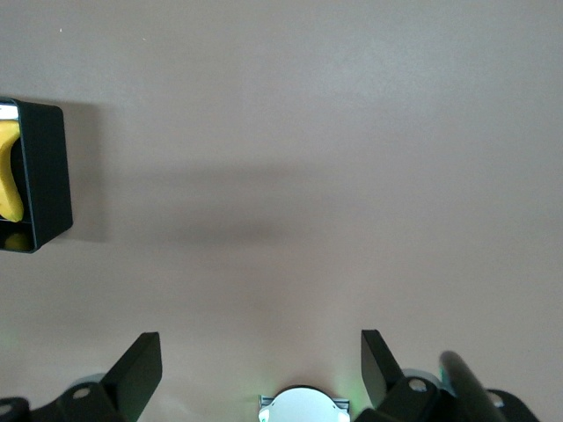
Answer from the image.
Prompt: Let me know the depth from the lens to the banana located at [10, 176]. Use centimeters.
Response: 58.9

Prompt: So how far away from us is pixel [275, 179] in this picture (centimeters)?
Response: 58.9

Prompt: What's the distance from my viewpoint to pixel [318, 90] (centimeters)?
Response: 54.2

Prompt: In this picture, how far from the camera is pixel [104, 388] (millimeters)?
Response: 111

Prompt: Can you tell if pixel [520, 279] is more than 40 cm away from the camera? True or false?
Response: True.

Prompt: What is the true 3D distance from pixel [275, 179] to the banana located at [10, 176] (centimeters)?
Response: 46.5

